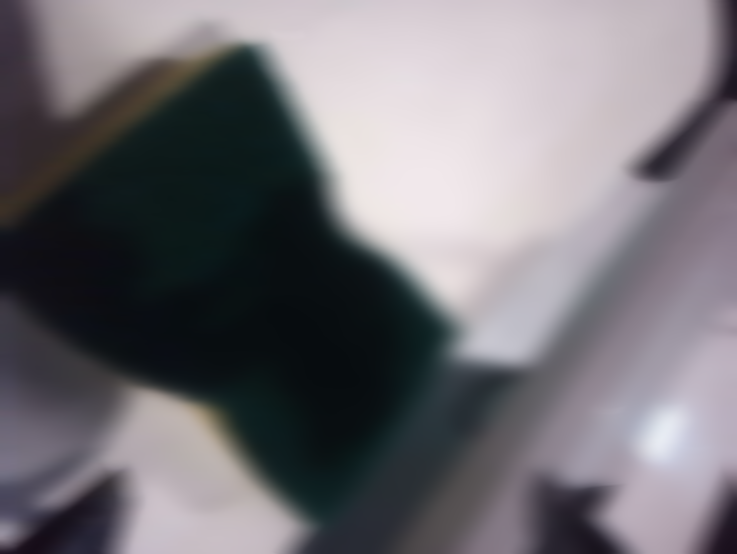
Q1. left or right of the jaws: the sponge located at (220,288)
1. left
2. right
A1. 1. left

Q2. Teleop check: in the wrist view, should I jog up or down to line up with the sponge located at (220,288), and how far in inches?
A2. up: 0.8 inches

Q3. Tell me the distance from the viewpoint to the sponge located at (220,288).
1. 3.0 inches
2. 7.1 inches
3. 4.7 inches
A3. 3. 4.7 inches

